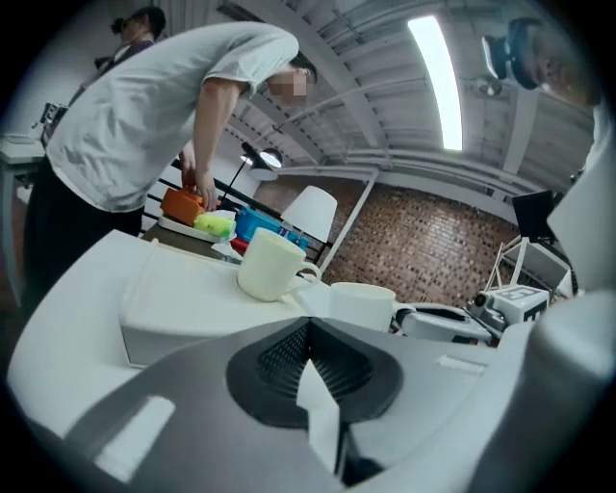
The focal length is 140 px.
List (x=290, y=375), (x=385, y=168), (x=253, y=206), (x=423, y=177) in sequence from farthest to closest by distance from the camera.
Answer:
(x=385, y=168) → (x=423, y=177) → (x=253, y=206) → (x=290, y=375)

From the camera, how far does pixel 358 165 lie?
2658 millimetres

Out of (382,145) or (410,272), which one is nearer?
(410,272)

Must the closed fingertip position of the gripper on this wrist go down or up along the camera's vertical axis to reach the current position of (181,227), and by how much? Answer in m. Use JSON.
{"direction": "up", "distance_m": 0.112}

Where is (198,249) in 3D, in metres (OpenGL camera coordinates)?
(-0.320, -0.011, -0.370)

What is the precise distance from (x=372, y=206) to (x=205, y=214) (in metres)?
2.461

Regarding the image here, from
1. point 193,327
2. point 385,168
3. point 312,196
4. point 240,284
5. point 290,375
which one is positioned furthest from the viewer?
point 385,168

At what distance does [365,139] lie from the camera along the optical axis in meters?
2.255

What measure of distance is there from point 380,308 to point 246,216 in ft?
2.443

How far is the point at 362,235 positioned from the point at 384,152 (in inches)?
54.26

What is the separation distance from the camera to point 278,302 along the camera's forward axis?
220mm

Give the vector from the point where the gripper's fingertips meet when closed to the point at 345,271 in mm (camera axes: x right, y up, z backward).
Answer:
(607, -356, -2211)

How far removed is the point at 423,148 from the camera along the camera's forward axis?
1707 millimetres

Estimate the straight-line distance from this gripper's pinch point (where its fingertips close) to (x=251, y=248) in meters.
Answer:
0.131

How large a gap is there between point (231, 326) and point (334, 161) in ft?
13.361

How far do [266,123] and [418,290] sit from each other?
4931mm

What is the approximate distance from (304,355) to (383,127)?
9.506 feet

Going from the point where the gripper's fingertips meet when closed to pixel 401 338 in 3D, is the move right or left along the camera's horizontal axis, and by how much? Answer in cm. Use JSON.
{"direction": "right", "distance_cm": 4.5}

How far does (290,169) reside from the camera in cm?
427.2

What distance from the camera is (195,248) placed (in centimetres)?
36.2

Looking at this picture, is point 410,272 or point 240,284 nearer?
point 240,284

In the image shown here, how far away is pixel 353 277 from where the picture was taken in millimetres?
2193

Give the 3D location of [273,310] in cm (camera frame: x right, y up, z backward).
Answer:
(-4.8, -9.2, -19.4)

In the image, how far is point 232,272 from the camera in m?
0.224

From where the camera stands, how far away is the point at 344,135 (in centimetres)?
238.3

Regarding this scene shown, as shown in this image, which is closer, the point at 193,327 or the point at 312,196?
the point at 193,327

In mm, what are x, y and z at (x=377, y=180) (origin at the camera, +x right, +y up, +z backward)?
(1290, 1209, -2388)
